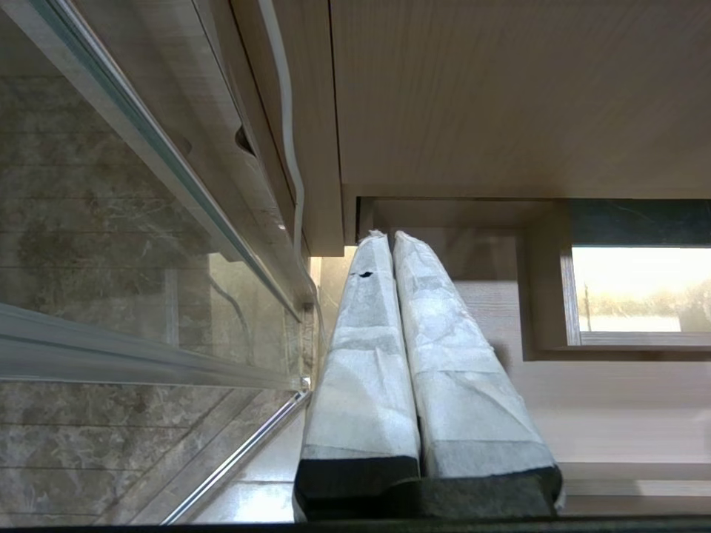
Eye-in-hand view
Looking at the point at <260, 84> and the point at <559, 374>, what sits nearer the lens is the point at <260, 84>.
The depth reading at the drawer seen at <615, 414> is 70.4 centimeters.
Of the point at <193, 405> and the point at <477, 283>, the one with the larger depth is the point at <193, 405>.
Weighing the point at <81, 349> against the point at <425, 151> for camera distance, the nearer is the point at <81, 349>.
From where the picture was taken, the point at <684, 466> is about 67.1 centimeters away.
